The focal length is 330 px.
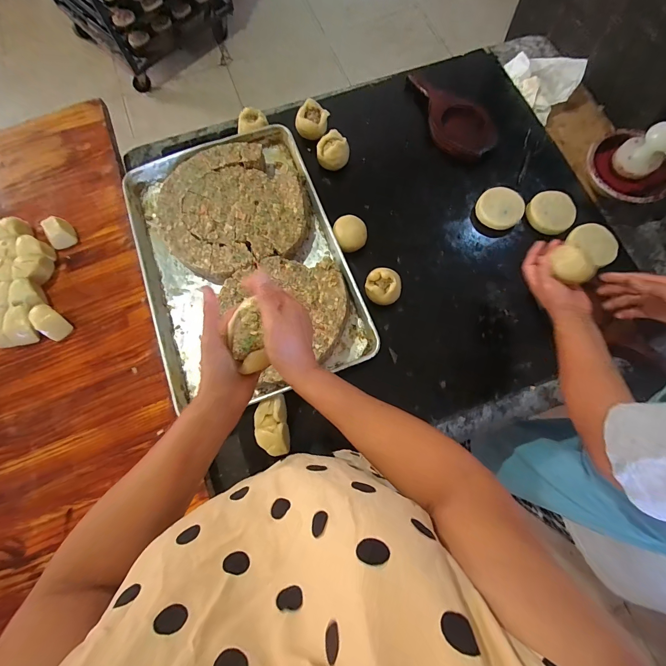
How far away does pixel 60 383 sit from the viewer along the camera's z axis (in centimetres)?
63.4

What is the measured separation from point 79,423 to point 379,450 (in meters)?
0.588

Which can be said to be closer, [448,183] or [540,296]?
[540,296]

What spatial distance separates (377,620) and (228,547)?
0.148 m

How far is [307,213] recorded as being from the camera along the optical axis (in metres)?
0.747

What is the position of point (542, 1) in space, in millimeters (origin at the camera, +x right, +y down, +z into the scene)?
(588, -933, 922)

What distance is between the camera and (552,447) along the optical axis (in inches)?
26.48

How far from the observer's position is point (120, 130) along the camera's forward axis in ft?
5.426

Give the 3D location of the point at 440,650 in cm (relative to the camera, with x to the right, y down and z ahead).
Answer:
(4.8, 14.2, 14.6)

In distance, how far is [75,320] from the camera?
666 mm

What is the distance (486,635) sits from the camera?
15.3 cm

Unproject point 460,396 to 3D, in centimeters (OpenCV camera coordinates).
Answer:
(25.4, 12.7, 65.6)

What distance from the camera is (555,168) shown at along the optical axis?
30.17 inches

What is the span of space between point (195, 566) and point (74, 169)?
3.010 feet

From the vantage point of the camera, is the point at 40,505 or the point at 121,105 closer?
the point at 40,505

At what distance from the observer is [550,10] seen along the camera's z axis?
90.9 cm

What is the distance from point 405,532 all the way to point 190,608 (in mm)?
149

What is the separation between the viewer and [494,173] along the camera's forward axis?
2.573 ft

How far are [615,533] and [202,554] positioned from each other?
0.592 metres

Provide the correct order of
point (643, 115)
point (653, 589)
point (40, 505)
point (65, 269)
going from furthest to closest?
1. point (643, 115)
2. point (65, 269)
3. point (40, 505)
4. point (653, 589)

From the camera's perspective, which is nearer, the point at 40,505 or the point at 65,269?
the point at 40,505

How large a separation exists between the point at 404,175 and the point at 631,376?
65.5cm

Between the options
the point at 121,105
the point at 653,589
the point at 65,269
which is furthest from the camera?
the point at 121,105
